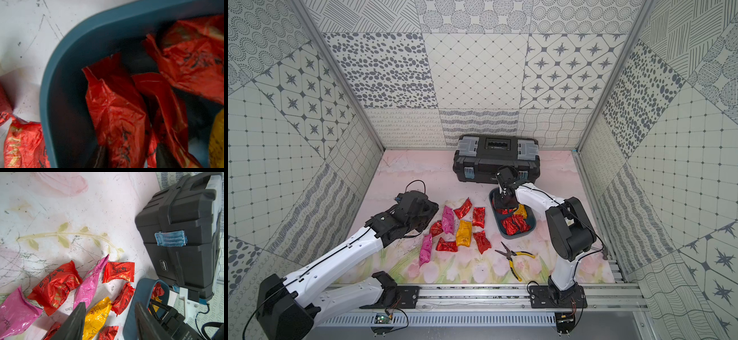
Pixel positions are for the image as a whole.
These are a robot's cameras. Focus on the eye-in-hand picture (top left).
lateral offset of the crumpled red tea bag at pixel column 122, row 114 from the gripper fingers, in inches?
0.2 inches left
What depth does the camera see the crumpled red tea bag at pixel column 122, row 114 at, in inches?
3.5 inches
